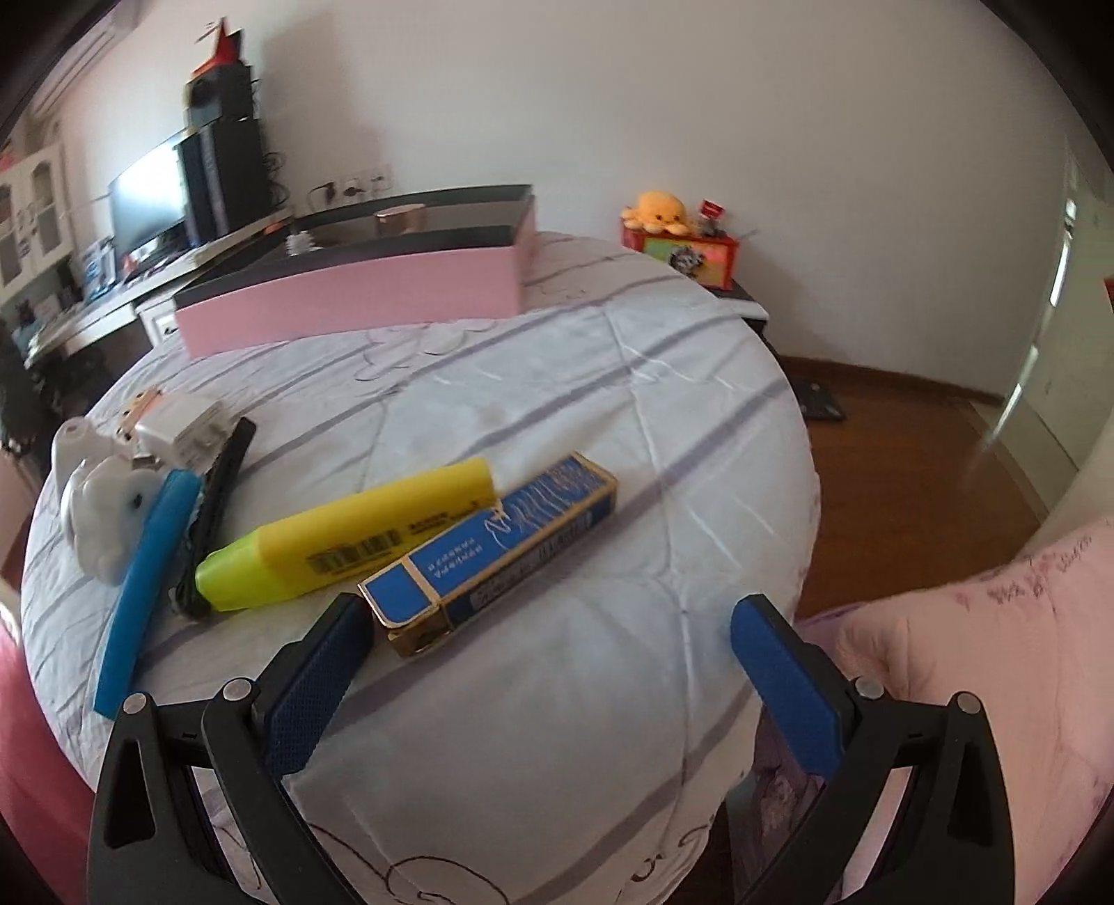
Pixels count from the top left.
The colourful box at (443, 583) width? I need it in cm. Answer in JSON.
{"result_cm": 2.2}
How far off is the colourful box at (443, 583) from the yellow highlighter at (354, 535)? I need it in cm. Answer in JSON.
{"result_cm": 3.2}
